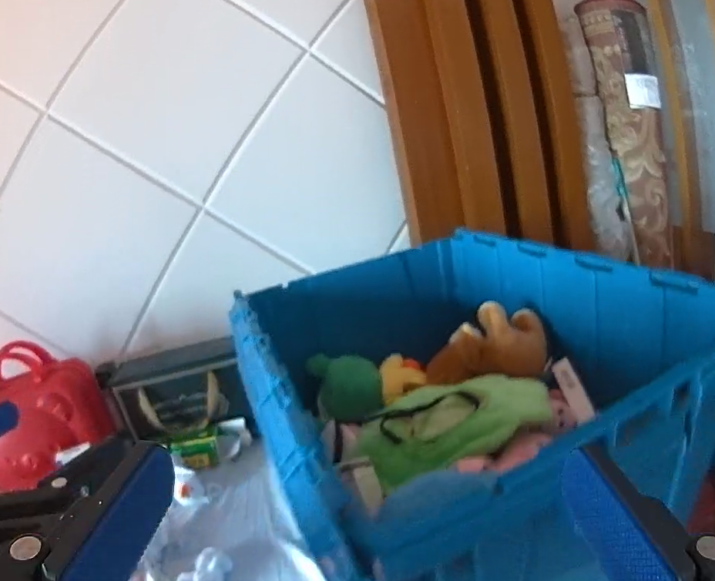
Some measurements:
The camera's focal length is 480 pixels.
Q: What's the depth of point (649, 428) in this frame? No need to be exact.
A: 25 centimeters
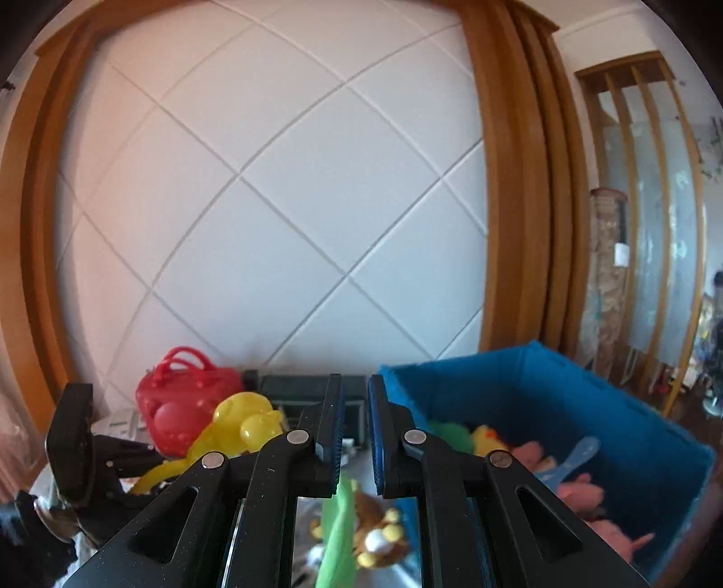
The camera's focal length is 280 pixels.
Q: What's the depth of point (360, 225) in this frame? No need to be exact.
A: 74 centimeters
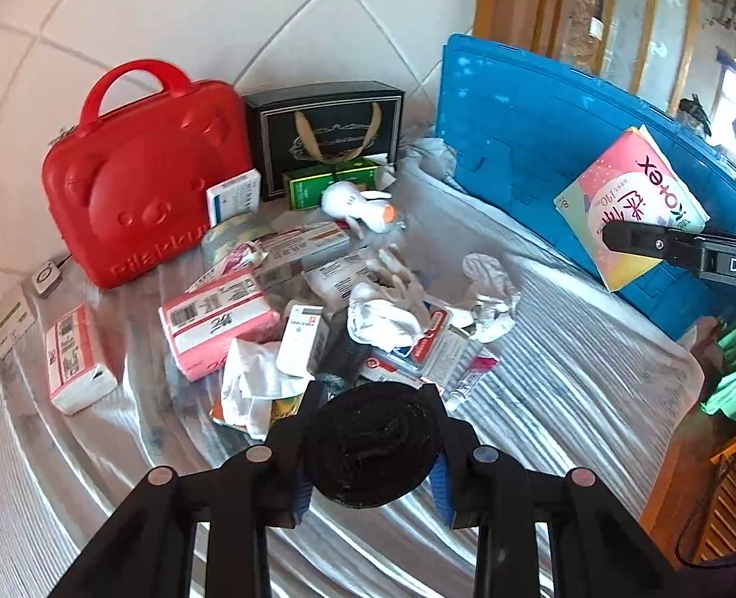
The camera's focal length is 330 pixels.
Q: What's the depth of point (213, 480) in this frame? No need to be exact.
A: 7 centimeters
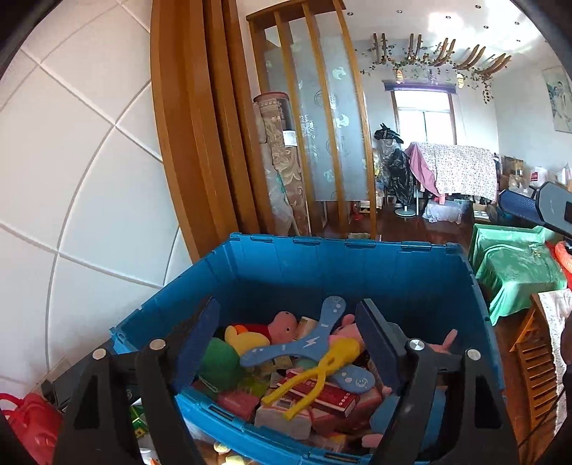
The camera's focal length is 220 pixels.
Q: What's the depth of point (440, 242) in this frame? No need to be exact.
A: 234 centimeters
